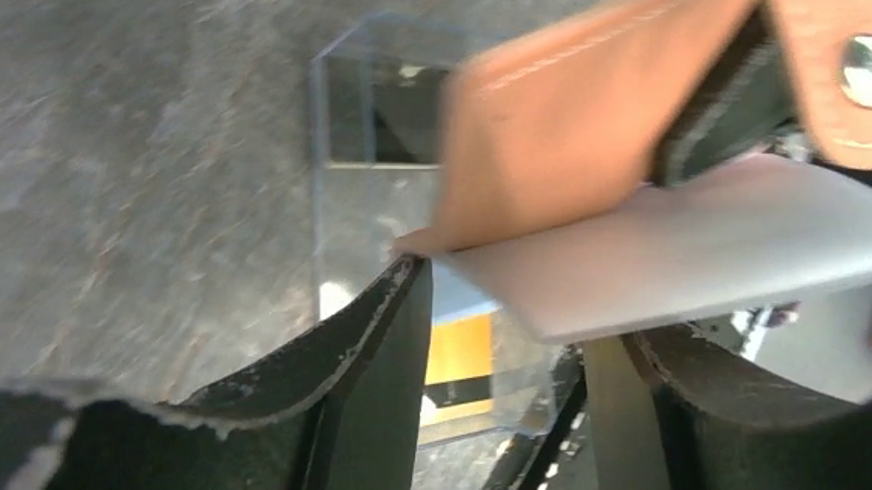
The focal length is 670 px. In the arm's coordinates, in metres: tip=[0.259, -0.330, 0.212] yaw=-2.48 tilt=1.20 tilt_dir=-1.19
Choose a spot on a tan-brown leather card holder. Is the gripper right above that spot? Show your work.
Tan-brown leather card holder: pixel (563, 102)
Spot straight below the gripper: (258, 302)
Gap right in the picture ≈ -0.018 m (measured parallel to the ground, though from here the point appears right of the landing spot)
Gap up in the picture ≈ 0.021 m
Picture right, in the arm's axes = (cos(yaw), sin(yaw)) = (cos(-2.48), sin(-2.48)) = (-0.789, -0.614)
Picture up, in the arm's axes = (-sin(yaw), cos(yaw)) = (0.614, -0.789)
Move = gap right × picture right + gap up × picture up = -0.018 × (-0.789, -0.614) + 0.021 × (0.614, -0.789) = (0.027, -0.006) m
Goal = tip + move = (0.259, -0.330) + (0.027, -0.006) = (0.286, -0.336) m
Length of the move = √(0.027² + (-0.006)²) = 0.028 m
Lined up (within 0.02 m)? 0.028 ≥ 0.02, so no
